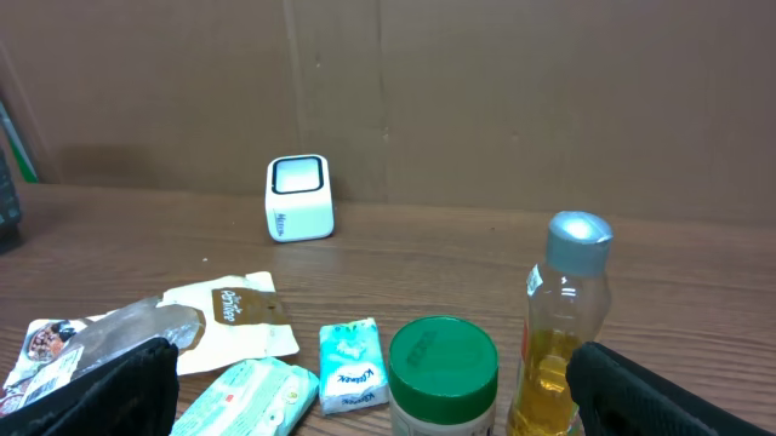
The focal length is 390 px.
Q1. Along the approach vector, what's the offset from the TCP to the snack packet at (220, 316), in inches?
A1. 8 inches

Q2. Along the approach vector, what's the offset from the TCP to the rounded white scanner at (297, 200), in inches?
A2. 16 inches

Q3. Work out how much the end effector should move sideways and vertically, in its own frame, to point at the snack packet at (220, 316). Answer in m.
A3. Left: 0.15 metres and down: 0.16 metres

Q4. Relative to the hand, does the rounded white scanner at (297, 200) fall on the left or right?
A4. Left

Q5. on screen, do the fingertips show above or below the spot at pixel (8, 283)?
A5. Below

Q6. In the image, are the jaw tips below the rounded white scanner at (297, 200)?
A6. Yes

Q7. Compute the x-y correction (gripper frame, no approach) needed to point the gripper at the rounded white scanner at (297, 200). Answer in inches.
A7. Left: 5 inches and down: 5 inches

